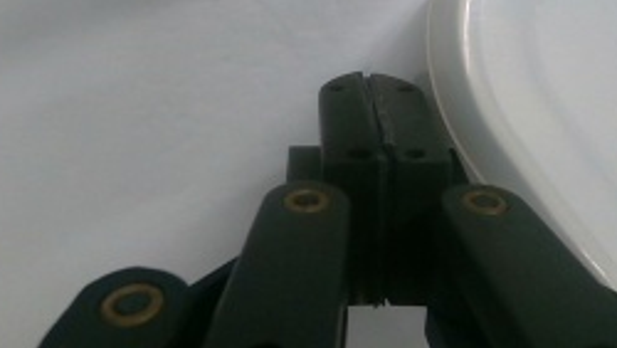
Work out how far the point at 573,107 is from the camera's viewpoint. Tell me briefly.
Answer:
15.7 cm, roughly.
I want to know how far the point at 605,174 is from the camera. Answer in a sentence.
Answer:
That's 15.7 cm.
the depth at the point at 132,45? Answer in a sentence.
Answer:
It's 12.7 cm away.
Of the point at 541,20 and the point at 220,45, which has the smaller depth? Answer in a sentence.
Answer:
The point at 220,45 sits closer.
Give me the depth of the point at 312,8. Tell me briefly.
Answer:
Approximately 13.6 cm.
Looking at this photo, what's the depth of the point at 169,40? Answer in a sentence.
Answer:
It's about 12.9 cm away.
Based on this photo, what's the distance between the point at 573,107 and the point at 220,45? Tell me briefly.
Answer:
Close to 10.6 cm.
